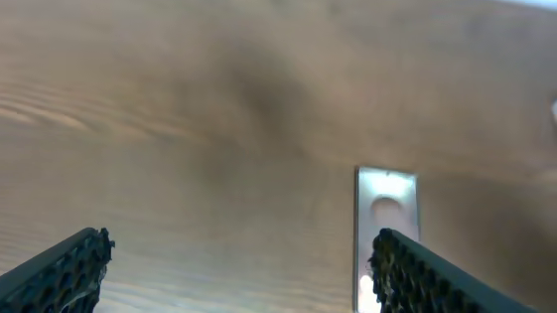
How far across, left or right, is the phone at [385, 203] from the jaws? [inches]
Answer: right 7
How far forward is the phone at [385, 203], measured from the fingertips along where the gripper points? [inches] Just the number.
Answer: 10
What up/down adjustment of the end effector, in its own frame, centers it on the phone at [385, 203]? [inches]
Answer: down 7
